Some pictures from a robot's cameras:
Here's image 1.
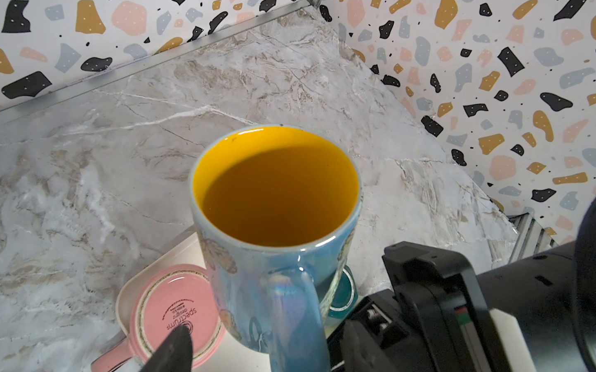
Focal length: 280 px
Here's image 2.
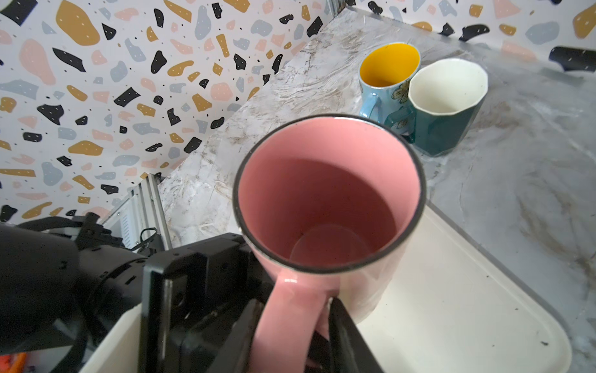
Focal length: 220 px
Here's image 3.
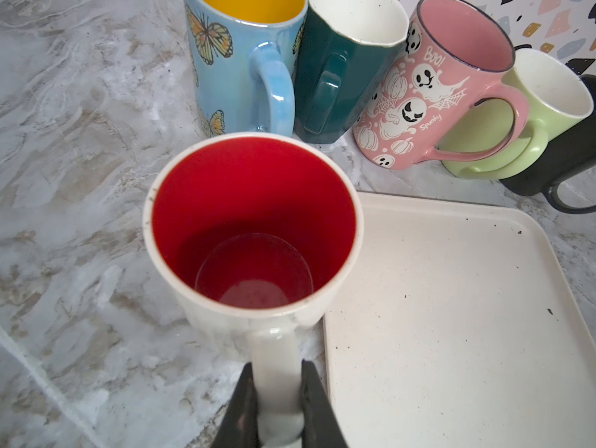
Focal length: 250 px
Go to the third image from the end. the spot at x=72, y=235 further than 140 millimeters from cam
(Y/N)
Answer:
Y
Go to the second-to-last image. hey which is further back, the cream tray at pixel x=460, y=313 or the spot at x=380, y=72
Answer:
the spot at x=380, y=72
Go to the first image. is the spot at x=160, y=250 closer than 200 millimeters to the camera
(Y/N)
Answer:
N
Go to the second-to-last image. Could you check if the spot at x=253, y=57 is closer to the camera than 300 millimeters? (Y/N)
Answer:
N
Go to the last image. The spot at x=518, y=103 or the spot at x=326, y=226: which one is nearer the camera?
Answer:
the spot at x=326, y=226
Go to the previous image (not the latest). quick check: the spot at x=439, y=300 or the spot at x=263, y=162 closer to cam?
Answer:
the spot at x=263, y=162
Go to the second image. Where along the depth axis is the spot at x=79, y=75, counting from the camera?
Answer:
approx. 452 millimeters
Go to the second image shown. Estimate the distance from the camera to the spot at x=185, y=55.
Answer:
approx. 530 millimeters
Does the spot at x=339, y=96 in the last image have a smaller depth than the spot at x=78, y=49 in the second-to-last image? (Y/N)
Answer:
Y
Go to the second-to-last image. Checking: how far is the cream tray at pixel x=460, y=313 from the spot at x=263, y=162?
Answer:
approx. 302 millimeters
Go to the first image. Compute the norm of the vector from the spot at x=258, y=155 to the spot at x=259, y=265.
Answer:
approx. 71 millimeters
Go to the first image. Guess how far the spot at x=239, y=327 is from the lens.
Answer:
approx. 145 millimeters
